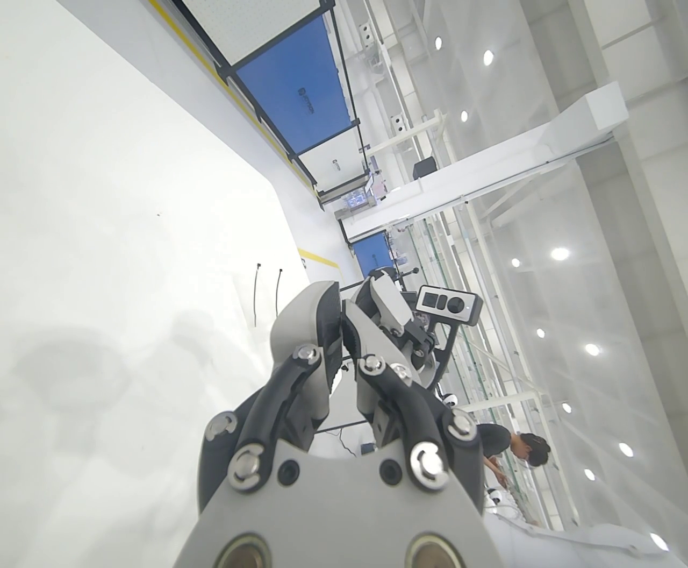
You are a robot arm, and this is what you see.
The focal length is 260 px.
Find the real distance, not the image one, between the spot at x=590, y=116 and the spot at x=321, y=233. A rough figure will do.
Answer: 2.8 meters
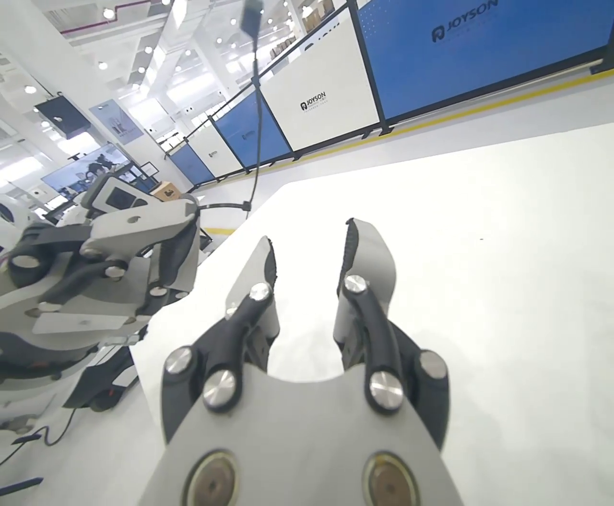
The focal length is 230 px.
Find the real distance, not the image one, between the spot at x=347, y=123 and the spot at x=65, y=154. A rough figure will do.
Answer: 5.1 meters
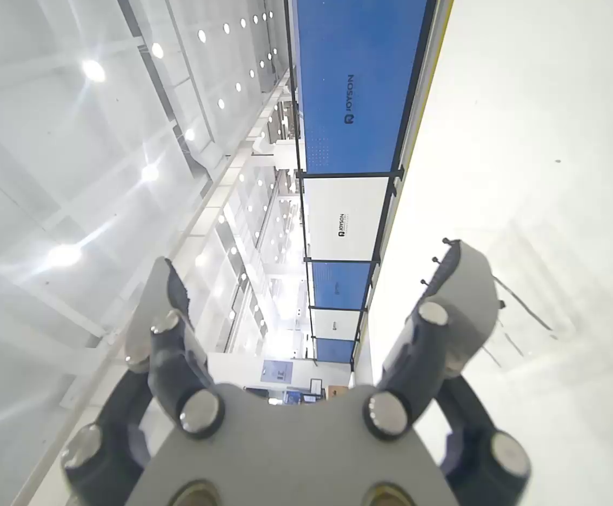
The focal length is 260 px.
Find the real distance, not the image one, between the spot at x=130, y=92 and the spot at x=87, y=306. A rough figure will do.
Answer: 2.7 meters
